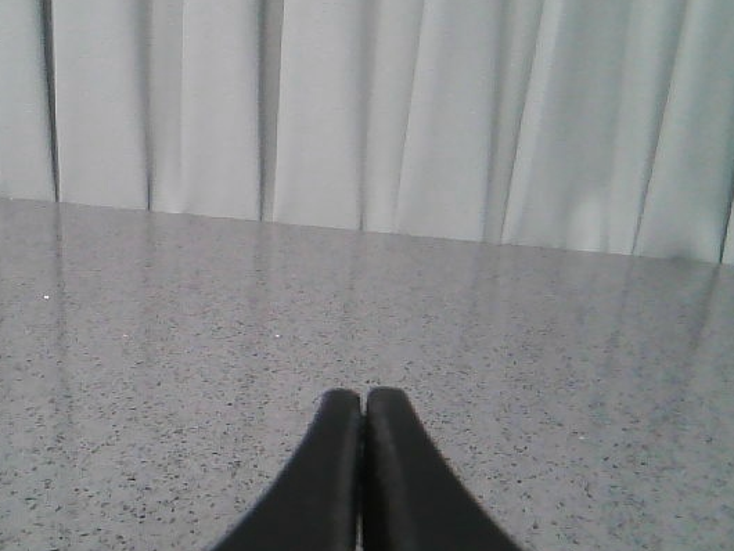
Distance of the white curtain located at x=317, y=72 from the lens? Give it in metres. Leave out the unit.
0.721

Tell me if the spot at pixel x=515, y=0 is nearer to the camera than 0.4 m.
no

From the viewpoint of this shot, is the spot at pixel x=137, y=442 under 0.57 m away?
yes

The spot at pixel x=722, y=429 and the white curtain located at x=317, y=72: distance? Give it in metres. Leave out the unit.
0.503

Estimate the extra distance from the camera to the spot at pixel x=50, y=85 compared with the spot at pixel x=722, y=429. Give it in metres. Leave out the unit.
0.335

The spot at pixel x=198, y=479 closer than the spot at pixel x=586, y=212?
yes

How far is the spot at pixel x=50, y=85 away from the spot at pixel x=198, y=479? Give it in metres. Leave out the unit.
0.598

